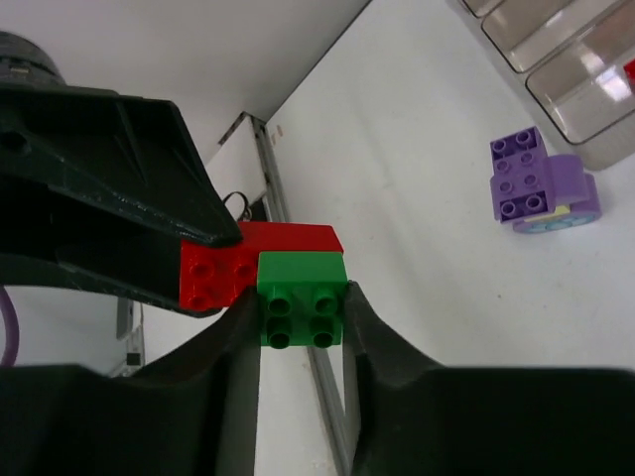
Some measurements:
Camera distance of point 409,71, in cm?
48.2 centimeters.
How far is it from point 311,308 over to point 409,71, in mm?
432 millimeters.
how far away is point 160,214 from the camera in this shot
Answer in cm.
14.1 centimeters.
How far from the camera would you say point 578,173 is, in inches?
10.5 inches.
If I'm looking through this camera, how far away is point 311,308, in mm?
136 millimeters.
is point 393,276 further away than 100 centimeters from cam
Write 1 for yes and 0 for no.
0
